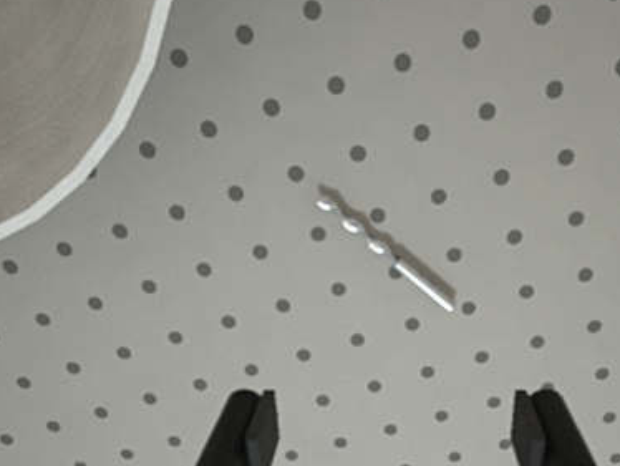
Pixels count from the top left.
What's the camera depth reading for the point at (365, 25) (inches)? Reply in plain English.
6.9 inches or so.
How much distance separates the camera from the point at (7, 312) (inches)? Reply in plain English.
Depth: 8.4 inches.
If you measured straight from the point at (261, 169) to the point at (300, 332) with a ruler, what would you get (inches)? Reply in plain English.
It comes to 2.3 inches.
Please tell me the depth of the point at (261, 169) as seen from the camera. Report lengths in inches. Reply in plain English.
7.5 inches.
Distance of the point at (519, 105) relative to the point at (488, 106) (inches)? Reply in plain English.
It comes to 0.4 inches.
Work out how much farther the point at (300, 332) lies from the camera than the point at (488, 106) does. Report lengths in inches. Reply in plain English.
Around 1.1 inches deeper.
